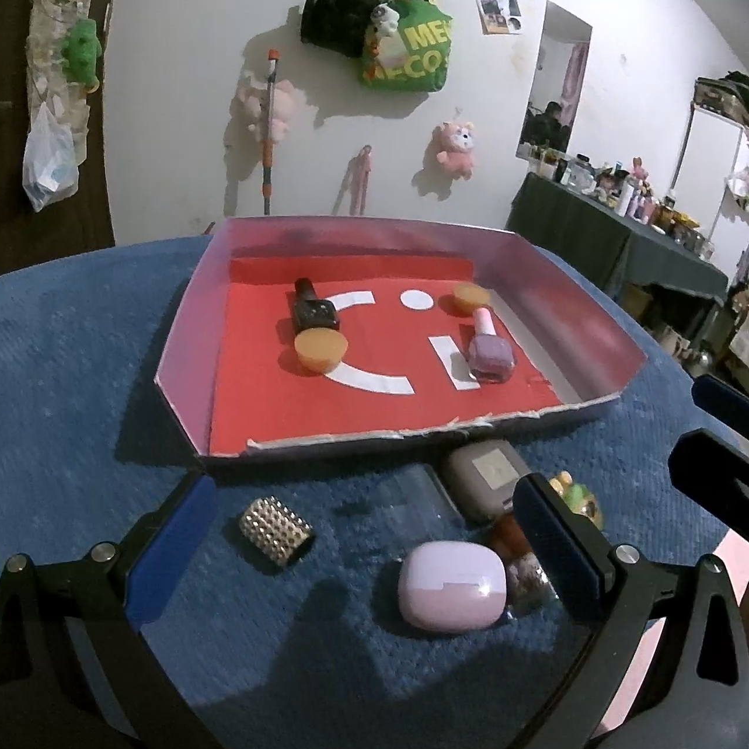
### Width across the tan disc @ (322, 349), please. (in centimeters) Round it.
4 cm

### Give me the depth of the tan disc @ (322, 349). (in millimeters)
251 mm

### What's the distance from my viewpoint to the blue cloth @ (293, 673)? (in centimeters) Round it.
11 cm

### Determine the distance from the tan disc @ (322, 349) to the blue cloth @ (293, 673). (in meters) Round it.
0.20 m

